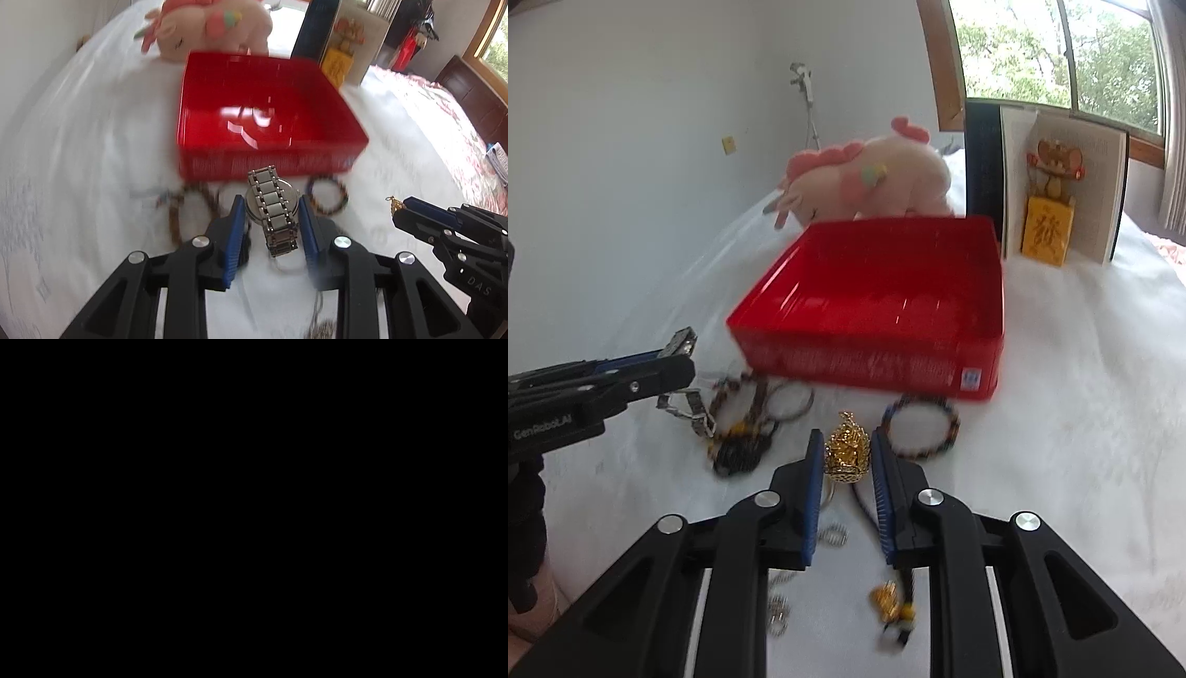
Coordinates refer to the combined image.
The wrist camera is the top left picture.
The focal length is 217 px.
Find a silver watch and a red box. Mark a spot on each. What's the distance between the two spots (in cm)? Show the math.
Silver watch: at (273, 211), depth ~ 10.9 cm
Red box: at (267, 116), depth ~ 36.4 cm
Offset in the image plane ~ 8.9 cm
Depth offset = 36.4 - 10.9 = 25.5 cm
Total distance = sqrt(offset in the image plane**2 + depth offset**2) = sqrt(8.9**2 + 25.5**2) = 27.0 cm
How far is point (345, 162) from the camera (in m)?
0.293
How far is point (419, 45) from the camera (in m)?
1.831
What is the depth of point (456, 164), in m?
1.117
